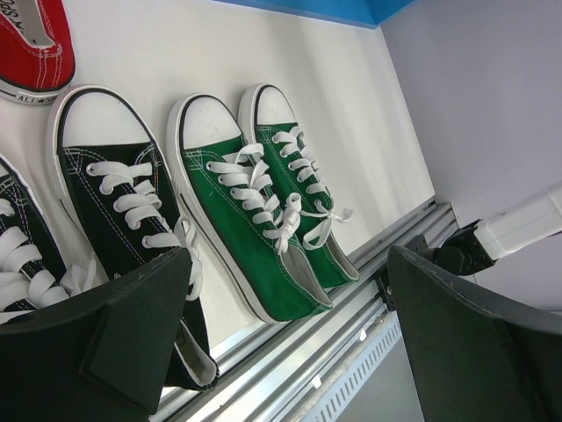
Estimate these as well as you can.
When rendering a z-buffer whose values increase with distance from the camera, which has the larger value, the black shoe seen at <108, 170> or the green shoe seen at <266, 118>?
The green shoe.
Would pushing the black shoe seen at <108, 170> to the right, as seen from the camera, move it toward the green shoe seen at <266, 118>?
Yes.
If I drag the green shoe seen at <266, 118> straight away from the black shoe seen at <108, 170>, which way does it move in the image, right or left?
Right.
